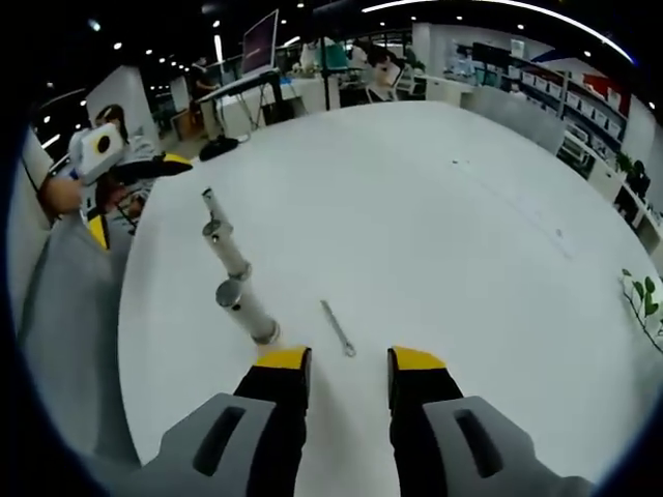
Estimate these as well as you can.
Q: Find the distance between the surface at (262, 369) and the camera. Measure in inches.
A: 3.3in
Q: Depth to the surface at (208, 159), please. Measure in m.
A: 0.438m
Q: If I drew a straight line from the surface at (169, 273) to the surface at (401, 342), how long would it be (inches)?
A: 10.5in
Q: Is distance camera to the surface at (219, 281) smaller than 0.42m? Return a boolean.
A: True
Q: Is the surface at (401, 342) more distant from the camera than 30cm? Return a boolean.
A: False
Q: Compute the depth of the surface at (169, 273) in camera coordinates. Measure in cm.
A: 20.8cm
